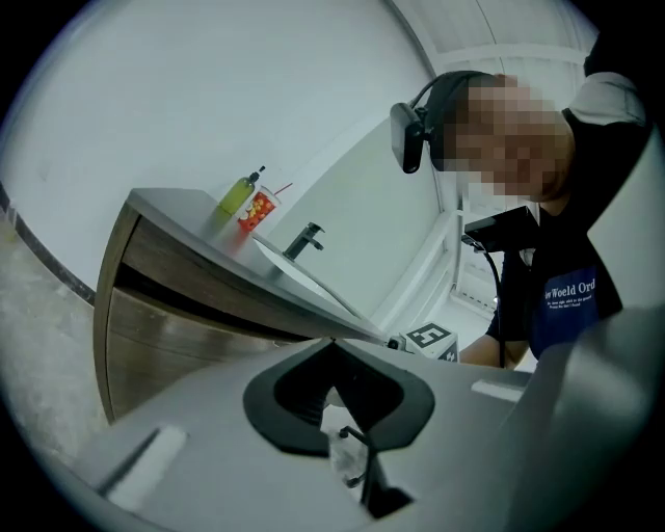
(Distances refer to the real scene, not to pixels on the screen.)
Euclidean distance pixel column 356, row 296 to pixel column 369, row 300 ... 256 millimeters
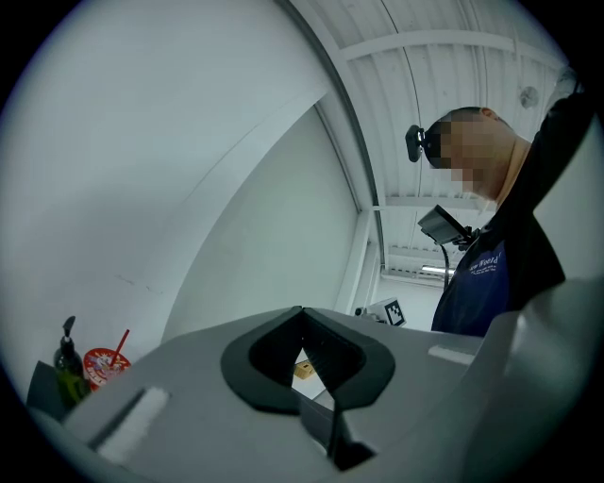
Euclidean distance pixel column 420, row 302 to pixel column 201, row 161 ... 5372 millimeters
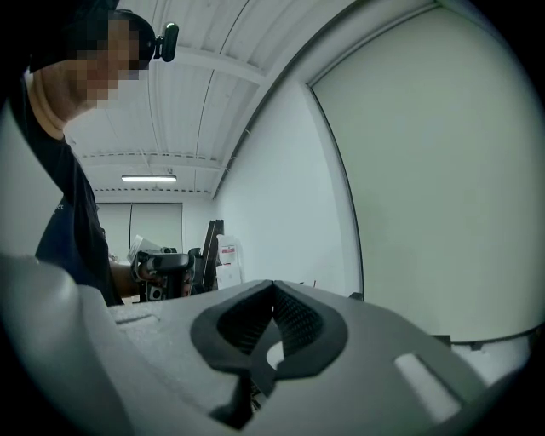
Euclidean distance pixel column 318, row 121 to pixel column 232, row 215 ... 1891 millimeters
